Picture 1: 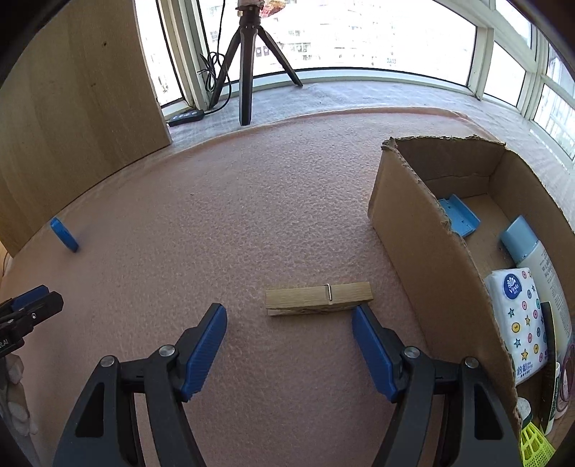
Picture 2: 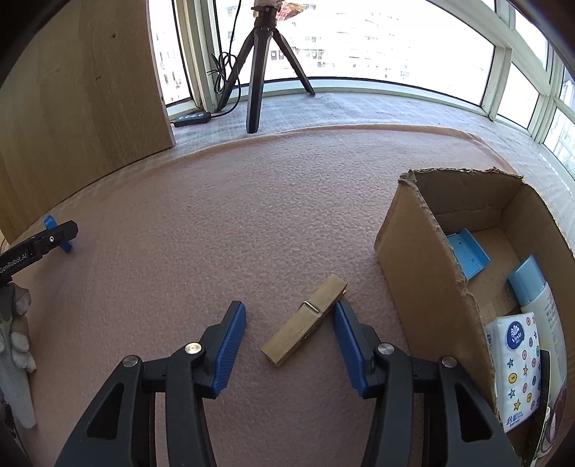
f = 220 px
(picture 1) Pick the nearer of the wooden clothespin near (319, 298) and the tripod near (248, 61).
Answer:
The wooden clothespin
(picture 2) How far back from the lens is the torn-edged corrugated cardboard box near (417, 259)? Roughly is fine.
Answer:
9 cm
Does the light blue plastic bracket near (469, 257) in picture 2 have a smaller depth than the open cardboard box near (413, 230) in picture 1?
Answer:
Nope
